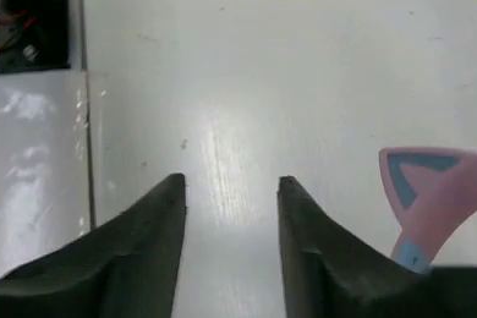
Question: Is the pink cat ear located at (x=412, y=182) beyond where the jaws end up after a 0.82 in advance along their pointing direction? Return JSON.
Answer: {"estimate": true}

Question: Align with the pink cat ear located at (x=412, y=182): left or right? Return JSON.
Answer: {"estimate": "right"}

